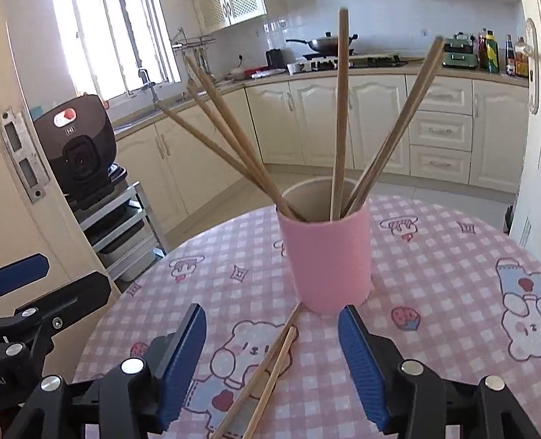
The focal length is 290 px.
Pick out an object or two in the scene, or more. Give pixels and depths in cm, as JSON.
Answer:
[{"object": "pink cup", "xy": [327, 255], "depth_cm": 23.4}, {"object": "black appliance", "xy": [81, 150], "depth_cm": 72.3}, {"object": "round checked table", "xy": [463, 355], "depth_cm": 19.3}]

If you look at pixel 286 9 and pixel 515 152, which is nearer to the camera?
pixel 515 152

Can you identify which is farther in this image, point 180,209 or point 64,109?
point 180,209

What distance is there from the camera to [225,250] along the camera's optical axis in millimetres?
407

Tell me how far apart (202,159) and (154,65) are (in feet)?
3.52

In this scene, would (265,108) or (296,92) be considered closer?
(296,92)

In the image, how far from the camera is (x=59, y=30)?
4.434 feet

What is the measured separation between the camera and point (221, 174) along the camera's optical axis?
2094 mm

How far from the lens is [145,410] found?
0.06 m

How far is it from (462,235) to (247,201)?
1810 millimetres

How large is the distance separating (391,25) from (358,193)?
2193mm

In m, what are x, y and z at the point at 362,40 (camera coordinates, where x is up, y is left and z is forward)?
(1.378, -0.697, 1.872)

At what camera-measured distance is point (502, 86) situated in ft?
3.61

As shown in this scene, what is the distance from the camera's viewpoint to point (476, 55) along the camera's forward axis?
125.7 centimetres

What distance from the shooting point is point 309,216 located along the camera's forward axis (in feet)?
0.94

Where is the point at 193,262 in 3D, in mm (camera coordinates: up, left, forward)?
(-59, 106, 397)

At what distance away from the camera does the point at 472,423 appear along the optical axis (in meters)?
0.05

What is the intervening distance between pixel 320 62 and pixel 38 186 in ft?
6.47
